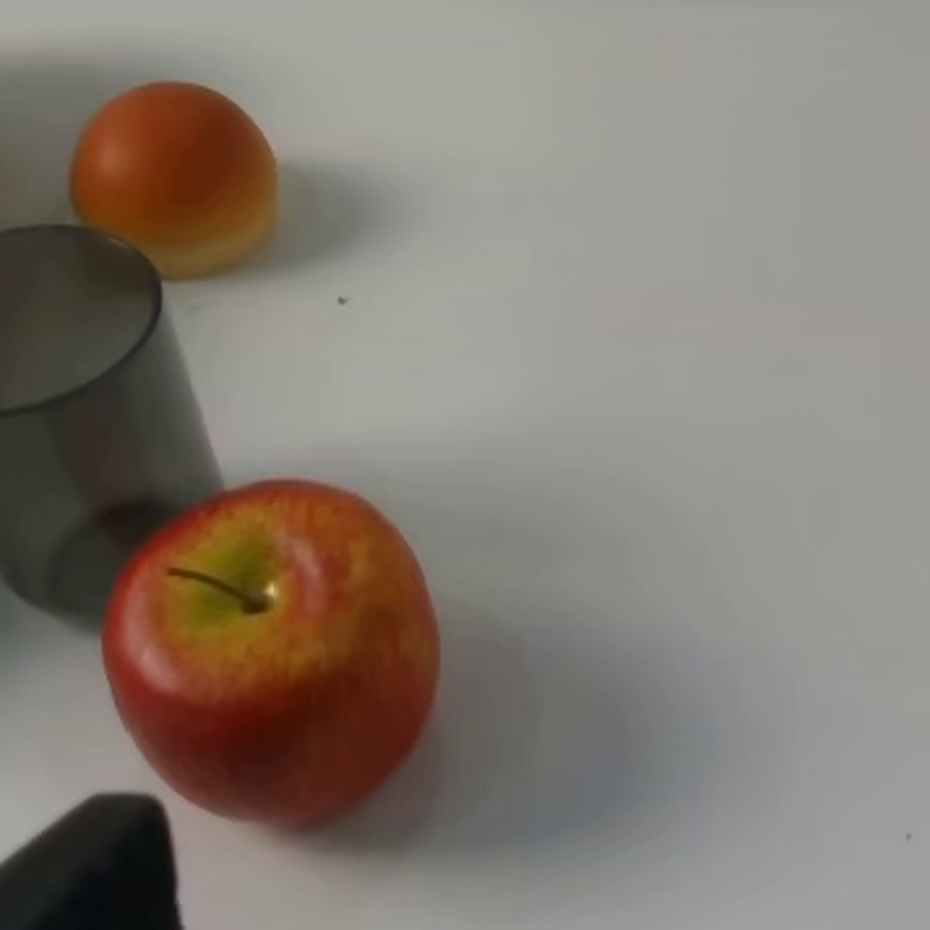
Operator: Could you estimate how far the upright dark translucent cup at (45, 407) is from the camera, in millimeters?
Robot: Roughly 372 millimeters from the viewpoint.
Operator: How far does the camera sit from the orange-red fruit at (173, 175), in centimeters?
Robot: Close to 51.6 centimeters.
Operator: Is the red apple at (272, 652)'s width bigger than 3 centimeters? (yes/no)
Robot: Yes.
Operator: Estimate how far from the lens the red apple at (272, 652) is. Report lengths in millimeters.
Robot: Close to 359 millimeters.
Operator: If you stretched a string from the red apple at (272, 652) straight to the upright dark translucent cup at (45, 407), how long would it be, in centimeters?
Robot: Close to 8.0 centimeters.
